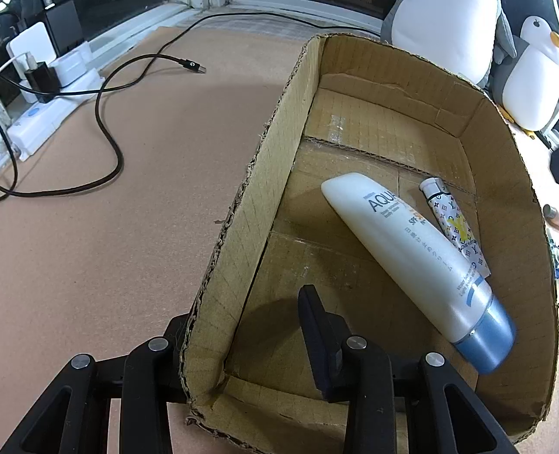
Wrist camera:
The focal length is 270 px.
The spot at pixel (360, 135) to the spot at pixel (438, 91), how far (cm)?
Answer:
Around 9.9cm.
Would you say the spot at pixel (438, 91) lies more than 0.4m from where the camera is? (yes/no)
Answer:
No.
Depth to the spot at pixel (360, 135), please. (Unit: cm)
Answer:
Around 19.3cm.
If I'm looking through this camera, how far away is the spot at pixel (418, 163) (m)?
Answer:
Around 0.187m.
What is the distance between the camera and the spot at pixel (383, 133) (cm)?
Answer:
Around 19.9cm.
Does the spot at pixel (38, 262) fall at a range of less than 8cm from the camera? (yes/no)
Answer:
No.
